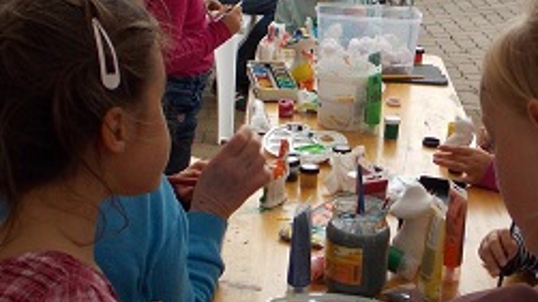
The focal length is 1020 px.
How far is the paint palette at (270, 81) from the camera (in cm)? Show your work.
Edge pixels: (249, 85), (297, 85)
Real size ≈ 16.9 cm
Size in the image = 297 - 249 = 48 px
Distance from the camera = focal length · real size / size in the image = 1020 · 16.9 / 48 = 359.1 cm
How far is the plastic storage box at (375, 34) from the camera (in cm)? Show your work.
Edge pixels: (317, 33), (418, 41)
Real size ≈ 38.6 cm
Size in the image = √((418 - 317)² + (41 - 33)²) = 101 px
Distance from the camera = focal length · real size / size in the image = 1020 · 38.6 / 101 = 389.8 cm
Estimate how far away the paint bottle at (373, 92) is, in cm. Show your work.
Edge pixels: (375, 53), (372, 131)
Real size ≈ 24.9 cm
Size in the image = √((375 - 372)² + (131 - 53)²) = 78 px
Distance from the camera = focal length · real size / size in the image = 1020 · 24.9 / 78 = 325.6 cm
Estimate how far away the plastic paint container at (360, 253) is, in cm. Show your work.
Edge pixels: (367, 197), (360, 296)
Real size ≈ 21.4 cm
Size in the image = √((367 - 360)² + (296 - 197)²) = 99 px
Distance from the camera = focal length · real size / size in the image = 1020 · 21.4 / 99 = 220.5 cm
